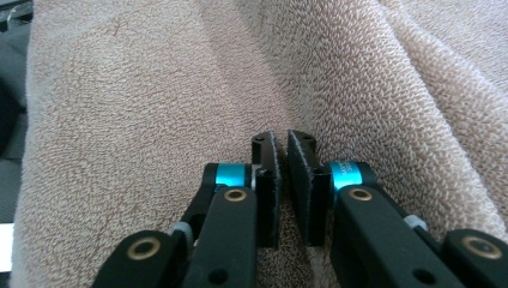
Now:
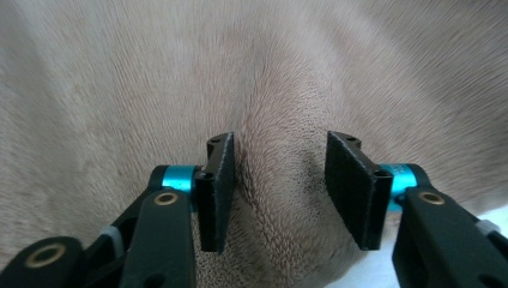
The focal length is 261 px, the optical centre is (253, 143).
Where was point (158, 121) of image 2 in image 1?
[244, 132]
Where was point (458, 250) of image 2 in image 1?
on the gripper
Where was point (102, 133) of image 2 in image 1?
[184, 139]
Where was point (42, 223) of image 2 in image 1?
[126, 229]
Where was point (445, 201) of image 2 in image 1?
on the gripper
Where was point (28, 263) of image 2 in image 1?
on the gripper
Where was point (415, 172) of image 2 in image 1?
on the gripper
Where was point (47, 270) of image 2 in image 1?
on the gripper
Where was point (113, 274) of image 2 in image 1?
on the gripper
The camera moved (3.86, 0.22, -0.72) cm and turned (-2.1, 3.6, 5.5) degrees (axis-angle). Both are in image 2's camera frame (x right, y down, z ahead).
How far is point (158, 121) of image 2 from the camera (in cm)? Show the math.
Match in image 1: (244, 132)
Lens distortion: small
With the camera's turn undone = (244, 132) rotated by (2.1, -3.6, -5.5) degrees = (226, 124)
Disparity in x = 226 - 158 = 68 px
Pixels from centre = 226 - 253 = -27 px
Depth = (focal length × move right - pixels from centre × move ahead) / disparity = (261 × 3.86 - (-27) × (-0.72)) / 68 = (1007.46 - 19.44) / 68 = 988.02 / 68 = 14.5 cm
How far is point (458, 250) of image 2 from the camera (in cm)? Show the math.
Match in image 1: it moves with the camera, so can't triangulate
Depth by eye ≈ 5.2 cm
